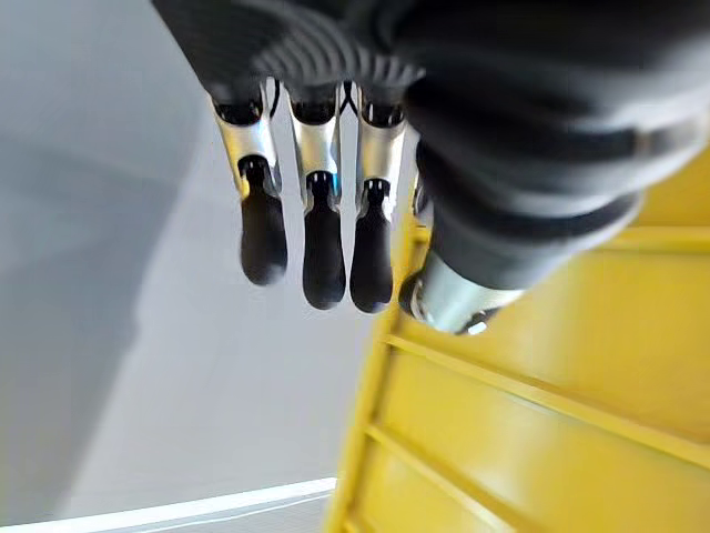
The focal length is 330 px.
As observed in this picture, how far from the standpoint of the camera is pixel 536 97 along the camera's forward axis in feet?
0.164

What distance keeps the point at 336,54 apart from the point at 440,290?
0.182 ft

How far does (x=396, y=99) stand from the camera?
89 mm

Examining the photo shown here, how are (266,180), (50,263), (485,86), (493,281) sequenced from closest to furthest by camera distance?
(485,86)
(493,281)
(266,180)
(50,263)

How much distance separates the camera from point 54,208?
1.595 feet

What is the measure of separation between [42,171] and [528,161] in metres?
0.658

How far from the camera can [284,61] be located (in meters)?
0.073

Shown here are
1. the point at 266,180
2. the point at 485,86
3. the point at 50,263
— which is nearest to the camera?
the point at 485,86

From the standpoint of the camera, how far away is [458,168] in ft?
0.198

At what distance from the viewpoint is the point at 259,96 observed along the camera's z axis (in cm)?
11.8

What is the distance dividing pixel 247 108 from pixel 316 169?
4.0 cm

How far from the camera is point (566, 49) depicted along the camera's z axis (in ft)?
0.150

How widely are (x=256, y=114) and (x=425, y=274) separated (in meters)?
0.099

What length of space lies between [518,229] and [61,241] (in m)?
0.645

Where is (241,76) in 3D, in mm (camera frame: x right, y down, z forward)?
(-31, -50, 83)

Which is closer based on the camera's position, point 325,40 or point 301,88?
point 325,40

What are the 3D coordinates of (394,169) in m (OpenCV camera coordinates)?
(0.011, -0.040, 0.125)

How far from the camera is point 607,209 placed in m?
0.066

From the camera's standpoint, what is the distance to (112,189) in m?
0.528

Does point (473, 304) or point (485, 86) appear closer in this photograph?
point (485, 86)

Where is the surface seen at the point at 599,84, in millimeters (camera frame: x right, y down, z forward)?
(34, -27, 48)

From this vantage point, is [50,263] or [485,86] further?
[50,263]

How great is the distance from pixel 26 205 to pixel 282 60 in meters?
0.607
